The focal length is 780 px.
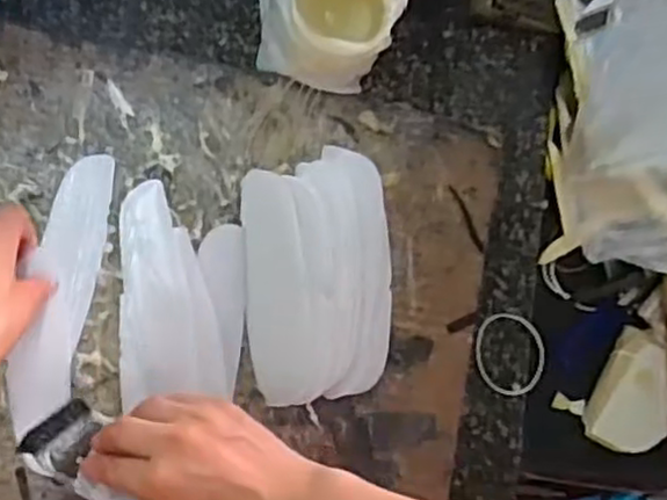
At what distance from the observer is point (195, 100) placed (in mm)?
530

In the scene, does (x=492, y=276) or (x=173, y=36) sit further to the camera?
(x=492, y=276)

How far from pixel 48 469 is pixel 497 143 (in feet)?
1.27

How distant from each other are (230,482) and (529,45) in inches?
15.47

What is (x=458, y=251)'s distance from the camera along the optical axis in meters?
0.59

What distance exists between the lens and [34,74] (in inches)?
19.44

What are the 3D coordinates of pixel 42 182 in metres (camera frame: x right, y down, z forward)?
(-0.192, -0.045, 0.492)

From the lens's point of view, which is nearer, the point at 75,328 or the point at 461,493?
the point at 75,328

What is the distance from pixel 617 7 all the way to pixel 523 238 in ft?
0.54

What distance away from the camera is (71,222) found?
490 millimetres

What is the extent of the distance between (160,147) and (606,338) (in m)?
0.37

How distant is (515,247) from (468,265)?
4.5 cm

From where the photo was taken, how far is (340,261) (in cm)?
54.2

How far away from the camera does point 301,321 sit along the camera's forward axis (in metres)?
0.54

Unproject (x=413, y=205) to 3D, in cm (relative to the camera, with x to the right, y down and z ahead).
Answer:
(5.3, -3.1, 58.2)

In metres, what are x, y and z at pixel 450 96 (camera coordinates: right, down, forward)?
(0.081, -0.111, 0.605)

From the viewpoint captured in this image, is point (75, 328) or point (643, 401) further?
point (643, 401)

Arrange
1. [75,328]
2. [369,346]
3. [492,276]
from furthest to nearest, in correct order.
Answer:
[492,276], [369,346], [75,328]

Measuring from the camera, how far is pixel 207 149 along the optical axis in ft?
1.74

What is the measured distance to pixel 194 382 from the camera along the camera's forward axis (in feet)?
1.70

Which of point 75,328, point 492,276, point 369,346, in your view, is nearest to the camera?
point 75,328

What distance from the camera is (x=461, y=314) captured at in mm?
592

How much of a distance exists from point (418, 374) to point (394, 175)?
142mm
